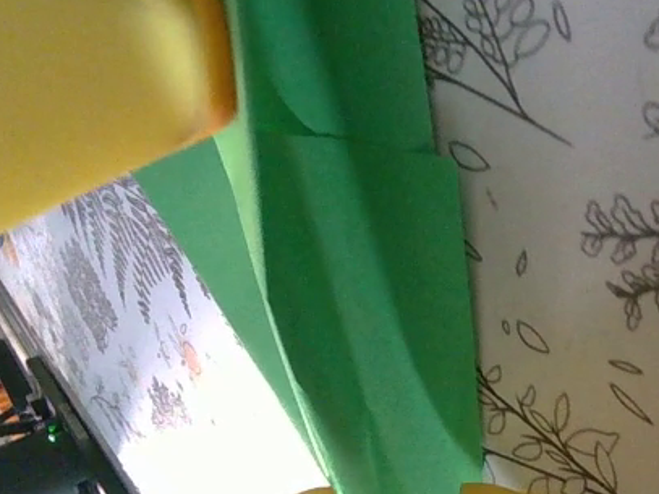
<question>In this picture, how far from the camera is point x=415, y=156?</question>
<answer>I'd estimate 8.0 centimetres.</answer>
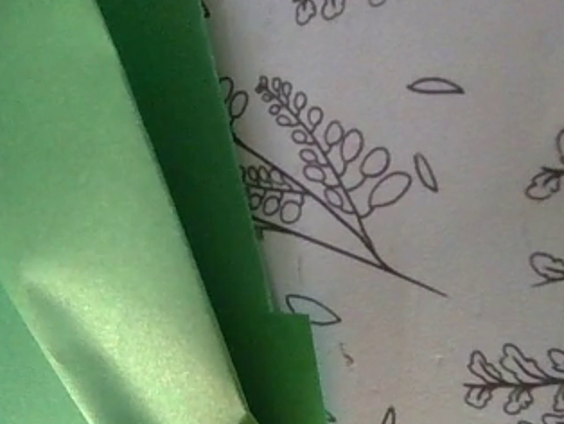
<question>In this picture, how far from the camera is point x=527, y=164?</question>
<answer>I'd estimate 6.5 centimetres.</answer>
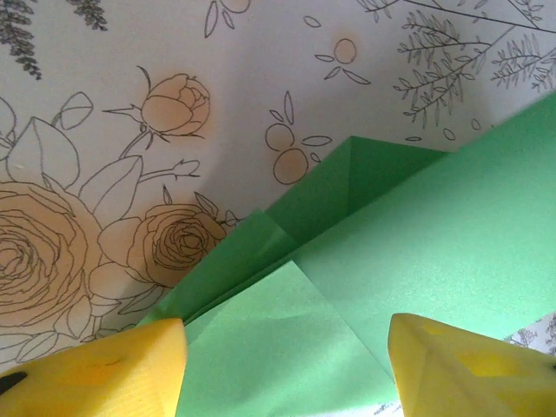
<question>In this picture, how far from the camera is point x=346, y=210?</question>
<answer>I'd estimate 12.0 centimetres.</answer>
